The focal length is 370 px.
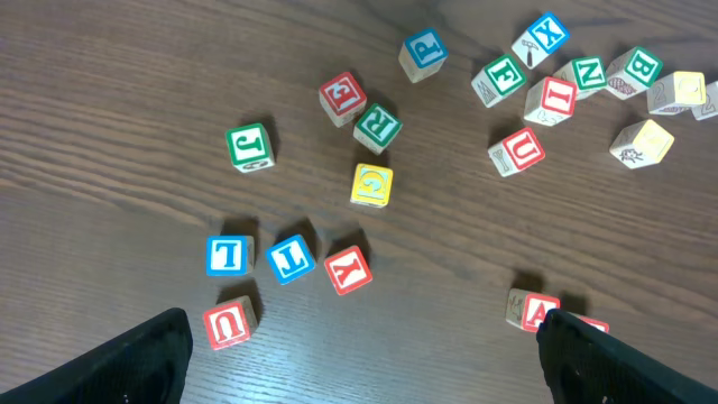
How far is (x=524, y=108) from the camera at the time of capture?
34.2 centimetres

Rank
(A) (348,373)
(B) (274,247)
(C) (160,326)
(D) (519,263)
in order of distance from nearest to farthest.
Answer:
(C) (160,326) → (B) (274,247) → (A) (348,373) → (D) (519,263)

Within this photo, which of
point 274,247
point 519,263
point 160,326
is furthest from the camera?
point 519,263

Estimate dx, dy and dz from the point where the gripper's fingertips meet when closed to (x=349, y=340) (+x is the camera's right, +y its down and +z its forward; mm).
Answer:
(-9, 84, 215)

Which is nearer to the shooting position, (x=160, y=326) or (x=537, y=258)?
(x=160, y=326)

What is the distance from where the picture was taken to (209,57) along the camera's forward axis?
32.5 cm

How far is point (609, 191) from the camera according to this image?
34.2cm

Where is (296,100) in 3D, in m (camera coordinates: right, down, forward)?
(-0.058, -0.091, 0.327)

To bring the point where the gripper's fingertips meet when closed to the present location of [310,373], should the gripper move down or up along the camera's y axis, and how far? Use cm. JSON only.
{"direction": "down", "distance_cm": 11.0}

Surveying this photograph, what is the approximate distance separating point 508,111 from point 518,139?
0.048 meters

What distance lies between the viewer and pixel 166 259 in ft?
1.001

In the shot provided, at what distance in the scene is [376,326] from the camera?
12.33 inches

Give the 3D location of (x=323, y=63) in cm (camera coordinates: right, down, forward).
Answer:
(-3.5, -12.7, 33.2)

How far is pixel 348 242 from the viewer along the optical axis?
0.318m

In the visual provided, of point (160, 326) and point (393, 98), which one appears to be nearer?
point (160, 326)

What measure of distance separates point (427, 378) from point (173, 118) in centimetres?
31.6

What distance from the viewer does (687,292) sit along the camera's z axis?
0.338 meters

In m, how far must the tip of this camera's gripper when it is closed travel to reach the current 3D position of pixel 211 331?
0.221

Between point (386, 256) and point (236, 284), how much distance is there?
130mm

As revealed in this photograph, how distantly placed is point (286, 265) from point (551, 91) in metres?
0.266

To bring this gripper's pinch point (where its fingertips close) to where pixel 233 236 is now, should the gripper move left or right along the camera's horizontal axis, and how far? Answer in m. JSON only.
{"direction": "left", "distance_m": 0.098}

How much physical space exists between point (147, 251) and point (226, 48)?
19.0 cm

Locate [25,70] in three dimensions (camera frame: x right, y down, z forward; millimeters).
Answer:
(-290, -114, 311)

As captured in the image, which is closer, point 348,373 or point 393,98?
point 348,373

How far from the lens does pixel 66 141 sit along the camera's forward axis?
0.308 meters

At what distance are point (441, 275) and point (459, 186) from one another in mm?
81

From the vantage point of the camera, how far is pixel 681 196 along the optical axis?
0.347 meters
